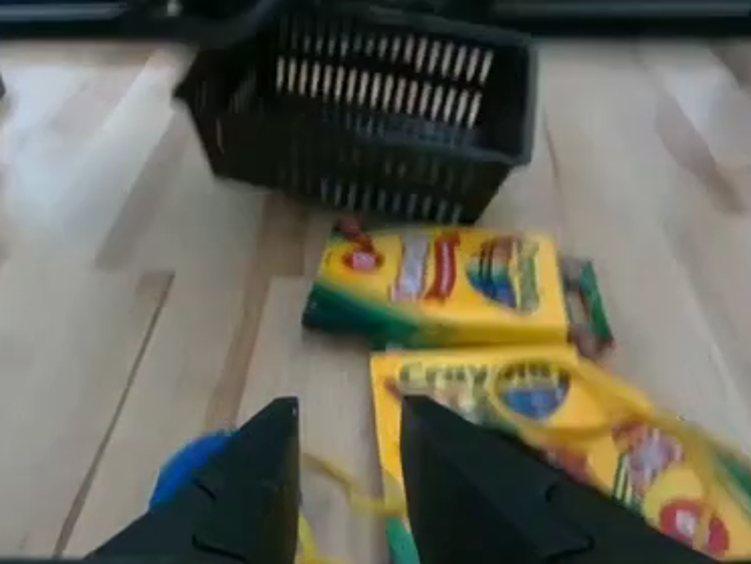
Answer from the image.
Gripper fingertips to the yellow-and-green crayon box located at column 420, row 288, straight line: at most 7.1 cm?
No.

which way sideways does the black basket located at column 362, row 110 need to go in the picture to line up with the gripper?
Left.

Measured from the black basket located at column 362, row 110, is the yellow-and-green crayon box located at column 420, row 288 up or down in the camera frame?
Down.

